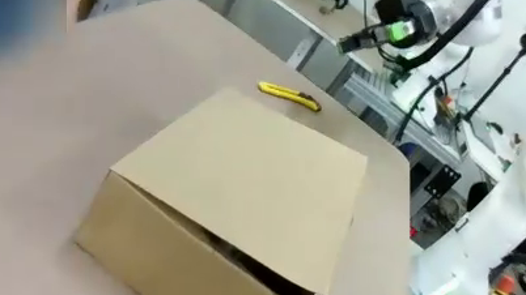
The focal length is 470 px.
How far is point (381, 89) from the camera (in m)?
1.79
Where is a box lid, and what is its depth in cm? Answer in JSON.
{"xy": [272, 186], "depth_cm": 42.2}
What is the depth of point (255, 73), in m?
0.83
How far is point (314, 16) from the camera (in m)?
1.85
